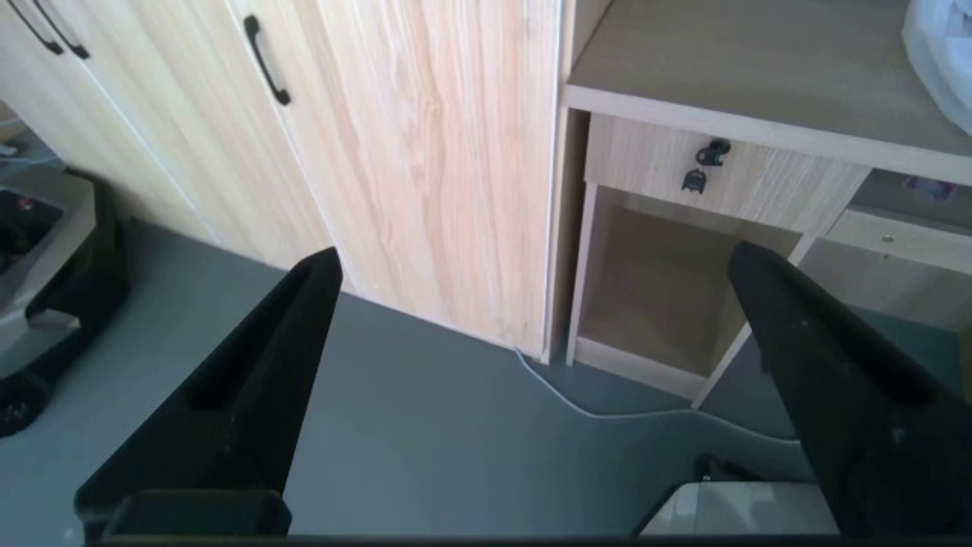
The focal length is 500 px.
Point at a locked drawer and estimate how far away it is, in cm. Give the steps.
Pixel: (775, 187)
Edges: (588, 150), (846, 201)
Size in pixels = sqrt((846 - 588)^2 + (201 - 150)^2) = 263 px
Actual size ≈ 29.7 cm
Distance = focal length * actual size / size in pixels = 500 * 29.7 / 263 = 56.5 cm
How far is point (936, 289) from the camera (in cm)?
110.3
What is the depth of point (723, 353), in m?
0.899
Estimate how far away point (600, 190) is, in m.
0.702
